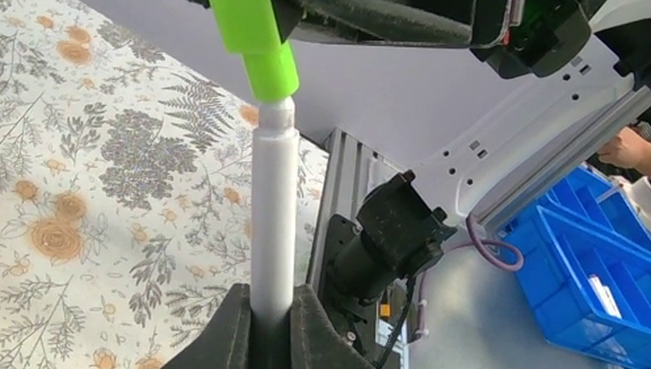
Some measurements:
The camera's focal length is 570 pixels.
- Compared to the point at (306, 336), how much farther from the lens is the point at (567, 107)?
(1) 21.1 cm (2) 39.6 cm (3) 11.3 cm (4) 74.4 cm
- 2
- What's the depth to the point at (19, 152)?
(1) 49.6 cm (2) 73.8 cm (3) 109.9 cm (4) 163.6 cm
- 1
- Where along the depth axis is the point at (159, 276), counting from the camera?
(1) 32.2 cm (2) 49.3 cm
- 2
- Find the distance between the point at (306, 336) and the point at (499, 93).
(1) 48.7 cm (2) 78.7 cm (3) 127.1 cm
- 2
